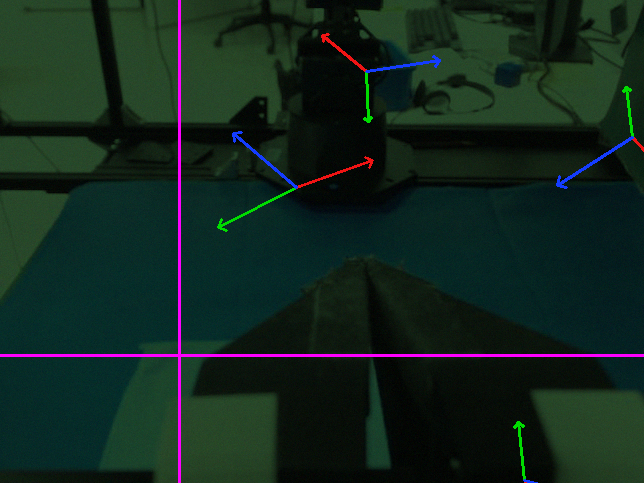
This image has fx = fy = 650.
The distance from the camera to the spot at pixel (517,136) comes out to 796 millimeters.
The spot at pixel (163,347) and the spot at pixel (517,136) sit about 514 millimeters from each other.
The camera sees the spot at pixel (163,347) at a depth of 501 millimeters.
